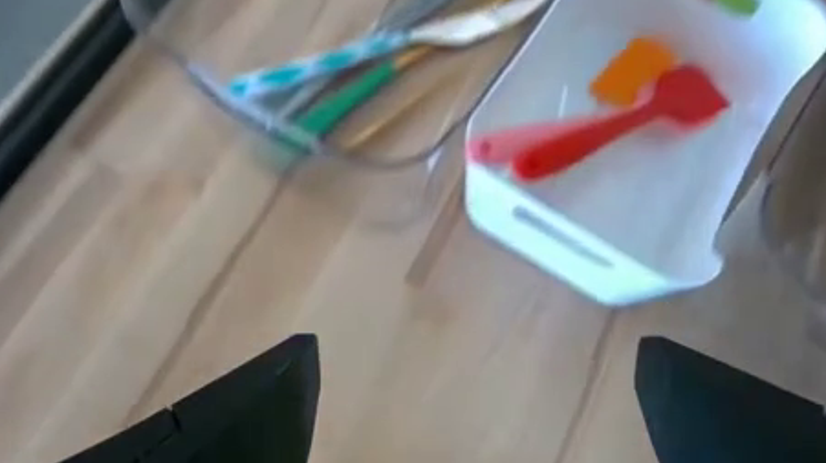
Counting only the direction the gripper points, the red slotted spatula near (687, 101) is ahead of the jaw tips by 280 millimeters.
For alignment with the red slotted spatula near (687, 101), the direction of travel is right.
